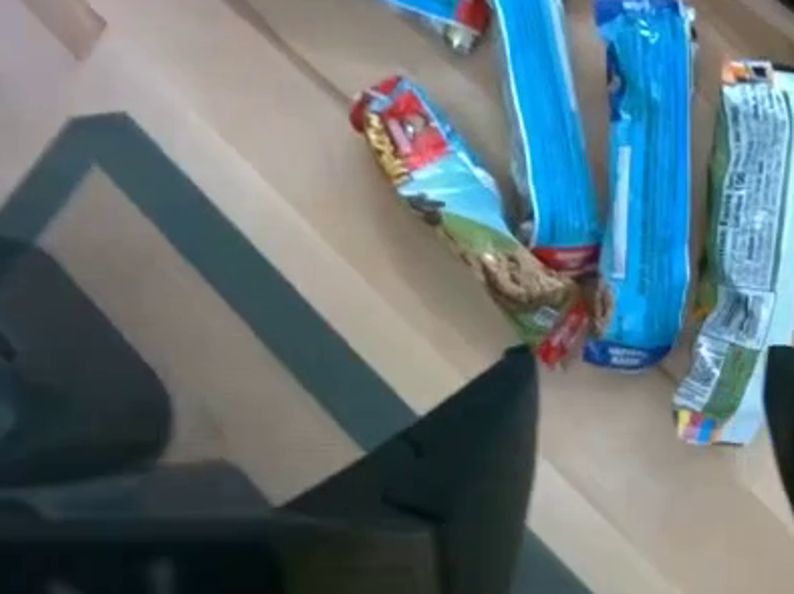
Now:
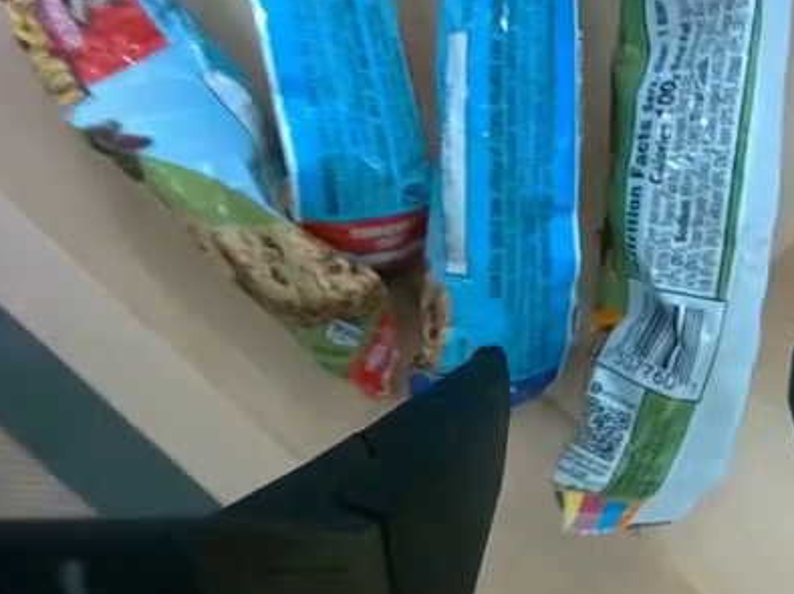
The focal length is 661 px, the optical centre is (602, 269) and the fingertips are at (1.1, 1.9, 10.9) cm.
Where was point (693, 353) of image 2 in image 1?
[757, 321]
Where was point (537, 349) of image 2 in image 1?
[662, 327]
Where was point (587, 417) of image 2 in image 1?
[694, 363]
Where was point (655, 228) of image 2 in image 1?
[734, 253]
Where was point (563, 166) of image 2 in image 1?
[680, 218]
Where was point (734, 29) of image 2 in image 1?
[778, 144]
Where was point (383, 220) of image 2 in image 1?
[575, 249]
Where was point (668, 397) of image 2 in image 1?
[743, 347]
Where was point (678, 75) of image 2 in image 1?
[746, 169]
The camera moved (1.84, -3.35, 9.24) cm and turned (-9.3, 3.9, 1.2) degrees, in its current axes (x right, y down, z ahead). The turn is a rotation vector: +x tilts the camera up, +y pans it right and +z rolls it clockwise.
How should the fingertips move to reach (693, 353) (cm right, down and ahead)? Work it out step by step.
Same point in image 1: (757, 321)
Lens distortion: small
Without the rotation = (757, 321) rotated by (9.3, -3.9, -1.2) degrees = (710, 211)
Shift in y = 211 - 353 = -142 px
Pixels from centre = 211 - 269 = -58 px
Depth = (focal length * move down - pixels from centre * move ahead) / shift = (661 * (-3.35) - (-58) * 9.24) / (-142) = (-2214.35 - (-535.92)) / (-142) = -1678.43 / (-142) = 11.8 cm
Right of the camera = (x - centre x) * depth / focal length = (693 - 602) * 11.8 / 661 = 1.6 cm
Down from the camera = (y - centre y) * depth / focal length = (353 - 269) * 11.8 / 661 = 1.5 cm
Offset = (right, down, depth) - fingertips = (1.6, 1.5, 11.8) - (1.1, 1.9, 10.9) = (0.5, -0.4, 0.9) cm
Between the fingers? maybe
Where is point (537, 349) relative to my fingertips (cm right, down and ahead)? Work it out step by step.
Same point in image 1: (662, 327)
Lens distortion: small
Without the rotation = (662, 327) rotated by (9.3, -3.9, -1.2) degrees = (617, 219)
Shift in y = 219 - 349 = -130 px
Pixels from centre = 219 - 269 = -50 px
Depth = (focal length * move down - pixels from centre * move ahead) / shift = (661 * (-3.35) - (-50) * 9.24) / (-130) = (-2214.35 - (-462)) / (-130) = -1752.35 / (-130) = 13.5 cm
Right of the camera = (x - centre x) * depth / focal length = (537 - 602) * 13.5 / 661 = -1.3 cm
Down from the camera = (y - centre y) * depth / focal length = (349 - 269) * 13.5 / 661 = 1.6 cm
Offset = (right, down, depth) - fingertips = (-1.3, 1.6, 13.5) - (1.1, 1.9, 10.9) = (-2.4, -0.3, 2.6) cm
Between the fingers? no
